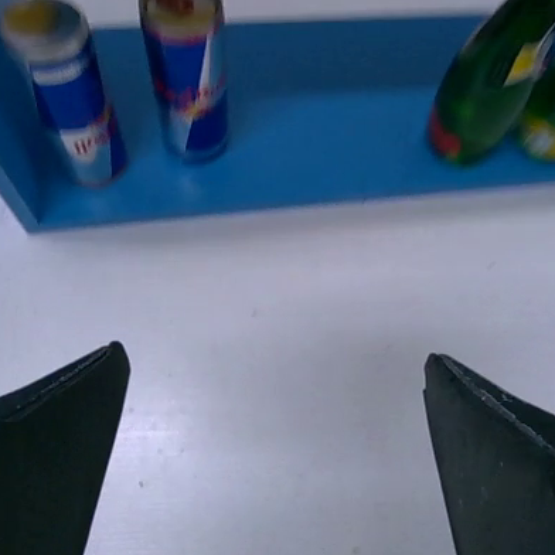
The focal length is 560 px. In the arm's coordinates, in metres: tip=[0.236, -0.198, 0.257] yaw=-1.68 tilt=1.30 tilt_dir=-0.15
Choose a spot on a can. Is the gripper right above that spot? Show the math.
Can: pixel (48, 33)
Going straight down, the gripper lands at: (238, 470)
Error right in the picture ≈ -0.125 m
Error up in the picture ≈ 0.218 m
Picture right, in the arm's axes = (cos(yaw), sin(yaw)) = (cos(-1.68), sin(-1.68)) = (-0.109, -0.994)
Picture up, in the arm's axes = (-sin(yaw), cos(yaw)) = (0.994, -0.109)
Move = error right × picture right + error up × picture up = -0.125 × (-0.109, -0.994) + 0.218 × (0.994, -0.109) = (0.230, 0.100) m
Goal = tip + move = (0.236, -0.198) + (0.230, 0.100) = (0.466, -0.098) m
Length of the move = √(0.230² + 0.100²) = 0.251 m
Lined up (within 0.02 m)? 0.251 ≥ 0.02, so no
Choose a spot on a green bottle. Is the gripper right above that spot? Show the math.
Green bottle: pixel (489, 81)
Going straight down, the gripper lands at: (238, 470)
Error right in the picture ≈ 0.157 m
Error up in the picture ≈ 0.253 m
Picture right, in the arm's axes = (cos(yaw), sin(yaw)) = (cos(-1.68), sin(-1.68)) = (-0.109, -0.994)
Picture up, in the arm's axes = (-sin(yaw), cos(yaw)) = (0.994, -0.109)
Move = error right × picture right + error up × picture up = 0.157 × (-0.109, -0.994) + 0.253 × (0.994, -0.109) = (0.234, -0.184) m
Goal = tip + move = (0.236, -0.198) + (0.234, -0.184) = (0.470, -0.382) m
Length of the move = √(0.234² + (-0.184)²) = 0.298 m
Lined up (within 0.02 m)? 0.298 ≥ 0.02, so no
